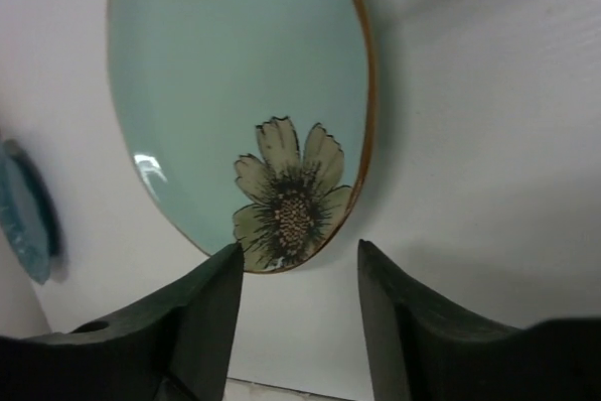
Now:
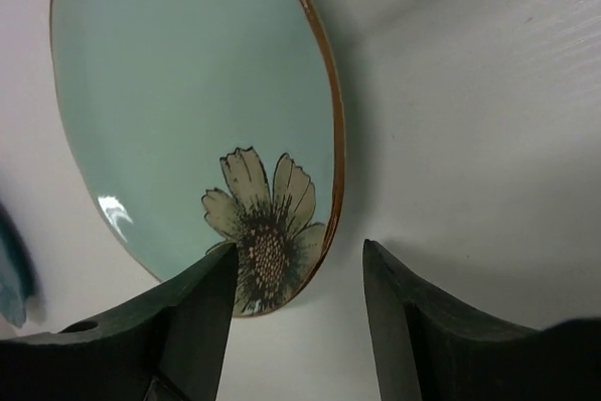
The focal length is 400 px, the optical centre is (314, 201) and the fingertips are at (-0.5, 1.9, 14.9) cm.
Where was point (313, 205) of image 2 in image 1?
[341, 170]
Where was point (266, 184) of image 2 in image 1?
[298, 151]
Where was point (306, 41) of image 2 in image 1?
[348, 24]
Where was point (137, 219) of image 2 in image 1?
[171, 178]
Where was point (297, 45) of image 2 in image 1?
[340, 26]
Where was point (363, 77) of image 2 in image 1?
[396, 57]
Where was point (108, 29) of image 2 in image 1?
[164, 7]
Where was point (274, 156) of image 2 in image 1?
[307, 125]
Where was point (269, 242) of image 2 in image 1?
[295, 205]
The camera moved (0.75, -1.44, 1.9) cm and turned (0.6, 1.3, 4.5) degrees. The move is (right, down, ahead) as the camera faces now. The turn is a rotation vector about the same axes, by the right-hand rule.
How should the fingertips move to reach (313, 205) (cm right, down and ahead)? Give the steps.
In image 1: (341, 170)
Lens distortion: small
Corrected for the turn = (341, 170) rotated by (-0.6, -1.3, -4.5) degrees = (330, 173)
Parallax in y = 173 - 205 = -32 px
Pixels from centre = 173 - 201 = -28 px
Depth = (focal length * move down - pixels from centre * move ahead) / parallax = (400 * (-1.44) - (-28) * 1.9) / (-32) = (-576 - (-53.2)) / (-32) = -522.8 / (-32) = 16.3 cm
Right of the camera = (x - centre x) * depth / focal length = (313 - 314) * 16.3 / 400 = 0.0 cm
Down from the camera = (y - centre y) * depth / focal length = (205 - 201) * 16.3 / 400 = 0.2 cm
Offset = (right, down, depth) - fingertips = (0.0, 0.2, 16.3) - (-0.5, 1.9, 14.9) = (0.5, -1.7, 1.4) cm
Between the fingers? no
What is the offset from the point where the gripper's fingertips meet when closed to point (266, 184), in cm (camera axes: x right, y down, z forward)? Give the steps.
In image 1: (298, 151)
Lens distortion: small
Corrected for the turn = (298, 151) rotated by (-0.6, -1.3, -4.5) degrees = (285, 157)
Parallax in y = 157 - 184 = -27 px
Pixels from centre = 157 - 201 = -44 px
Depth = (focal length * move down - pixels from centre * move ahead) / parallax = (400 * (-1.44) - (-44) * 1.9) / (-27) = (-576 - (-83.6)) / (-27) = -492.4 / (-27) = 18.2 cm
Right of the camera = (x - centre x) * depth / focal length = (266 - 314) * 18.2 / 400 = -2.2 cm
Down from the camera = (y - centre y) * depth / focal length = (184 - 201) * 18.2 / 400 = -0.8 cm
Offset = (right, down, depth) - fingertips = (-2.2, -0.8, 18.2) - (-0.5, 1.9, 14.9) = (-1.7, -2.7, 3.3) cm
Between the fingers? no
